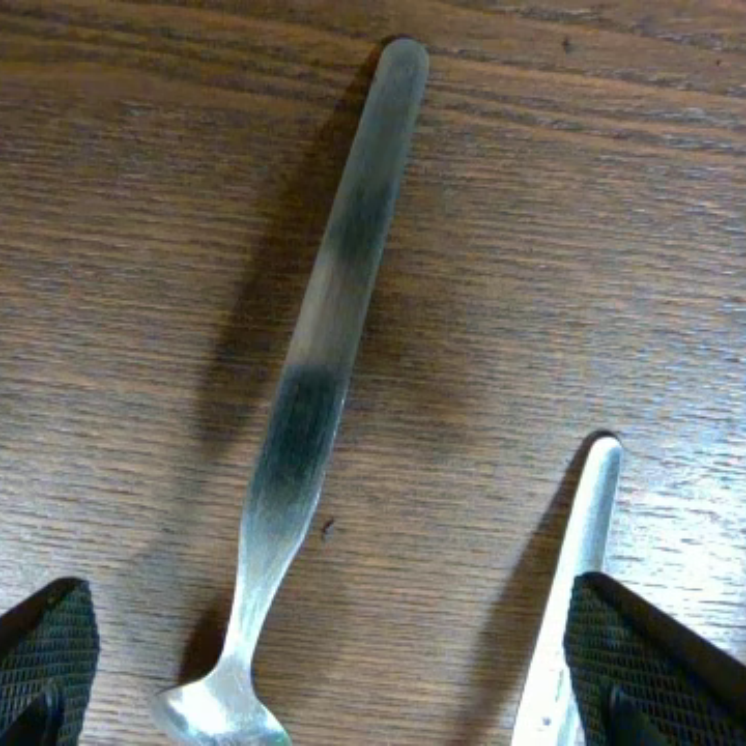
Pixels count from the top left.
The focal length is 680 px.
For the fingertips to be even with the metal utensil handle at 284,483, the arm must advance 15 mm.
